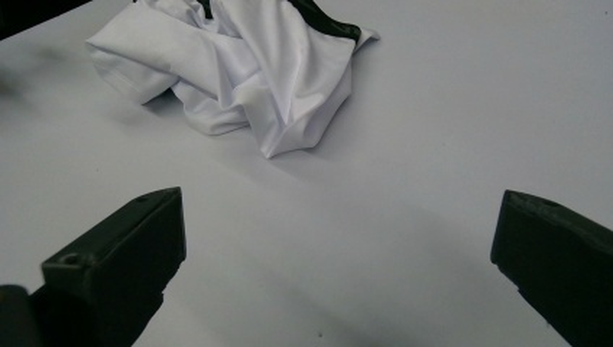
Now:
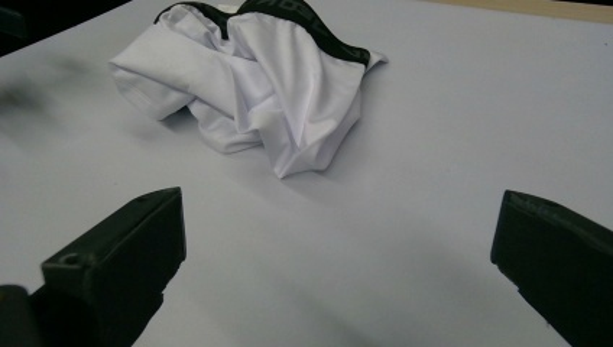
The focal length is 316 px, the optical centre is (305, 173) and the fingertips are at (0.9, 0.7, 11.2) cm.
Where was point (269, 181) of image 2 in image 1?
[257, 162]
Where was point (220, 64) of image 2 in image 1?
[202, 41]
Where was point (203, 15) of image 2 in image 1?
out of view
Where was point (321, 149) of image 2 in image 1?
[309, 125]
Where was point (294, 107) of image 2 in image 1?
[281, 83]
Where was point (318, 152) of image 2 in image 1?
[306, 128]
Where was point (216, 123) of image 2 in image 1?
[201, 105]
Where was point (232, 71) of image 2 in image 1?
[215, 48]
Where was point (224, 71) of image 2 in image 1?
[207, 48]
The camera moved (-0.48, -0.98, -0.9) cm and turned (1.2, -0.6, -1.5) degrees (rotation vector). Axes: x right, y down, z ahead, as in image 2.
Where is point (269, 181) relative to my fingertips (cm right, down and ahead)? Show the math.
In image 1: (257, 162)
Lens distortion: small
Corrected for the turn = (257, 162) rotated by (-1.2, 0.6, 1.5) degrees = (261, 167)
Parallax in y = 167 - 181 = -14 px
Pixels from centre = 167 - 173 = -6 px
Depth = (focal length * move down - pixels from centre * move ahead) / parallax = (316 * (-0.98) - (-6) * (-0.9)) / (-14) = (-309.68 - 5.4) / (-14) = -315.08 / (-14) = 22.5 cm
Right of the camera = (x - centre x) * depth / focal length = (269 - 305) * 22.5 / 316 = -2.6 cm
Down from the camera = (y - centre y) * depth / focal length = (181 - 173) * 22.5 / 316 = 0.6 cm
Offset = (right, down, depth) - fingertips = (-2.6, 0.6, 22.5) - (0.9, 0.7, 11.2) = (-3.5, -0.1, 11.3) cm
Would the fingertips close on that exact spot? no
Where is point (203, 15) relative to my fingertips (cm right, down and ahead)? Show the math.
In image 1: out of view, so can't triangulate
Depth by eye ≈ 27.3 cm
Right of the camera ≈ -9.0 cm
Down from the camera ≈ -13.8 cm
Offset = (right, down, depth) - fingertips = (-9.0, -13.8, 27.3) - (0.9, 0.7, 11.2) = (-9.9, -14.5, 16.1) cm
Would the fingertips close on that exact spot? no
